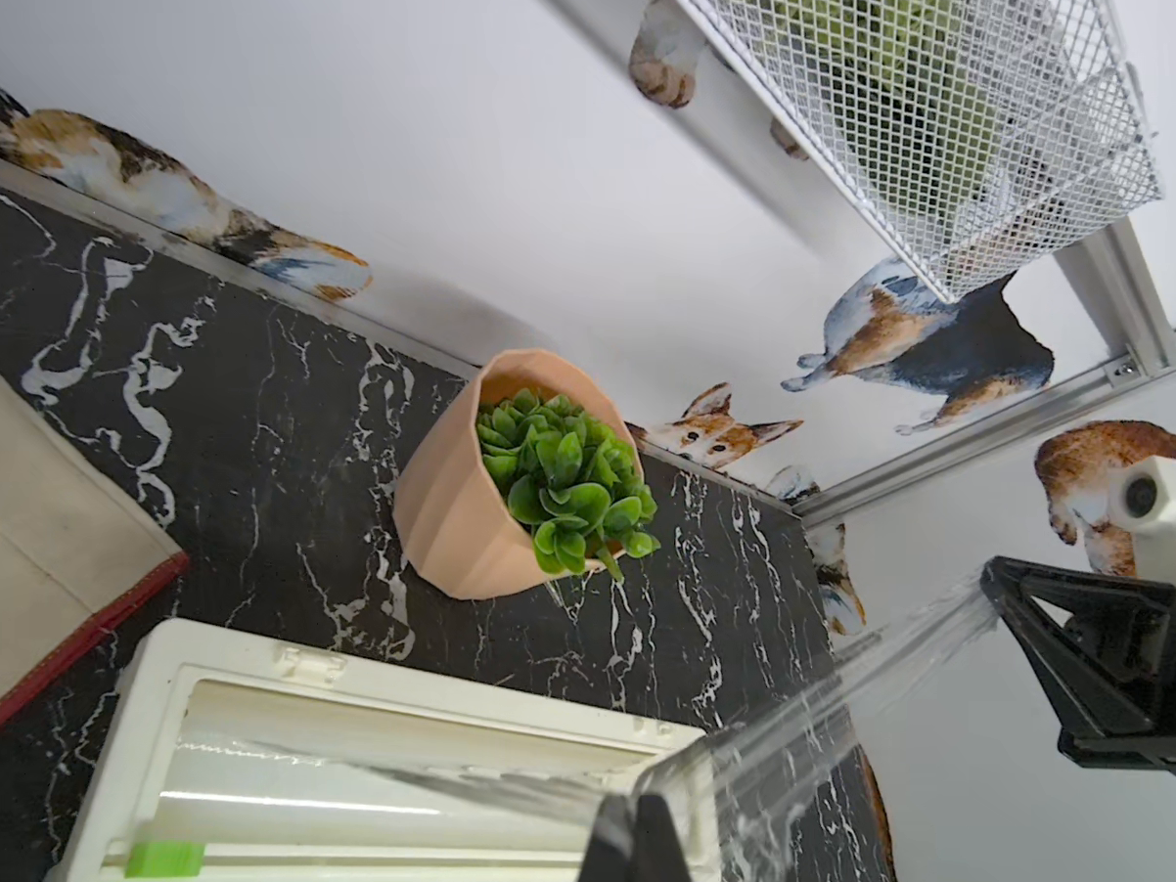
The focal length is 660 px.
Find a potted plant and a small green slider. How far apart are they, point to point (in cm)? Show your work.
Potted plant: pixel (521, 492), depth ≈ 35.1 cm
Small green slider: pixel (162, 859), depth ≈ 22.9 cm
Difference across the image ≈ 15.5 cm
Depth difference = 35.1 − 22.9 = 12.2 cm
Straight-line distance = √(difference across the image² + depth difference²) = √(15.5² + 12.2²) = 19.7 cm
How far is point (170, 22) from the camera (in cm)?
32.6
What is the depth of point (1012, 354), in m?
0.664
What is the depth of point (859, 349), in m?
0.628
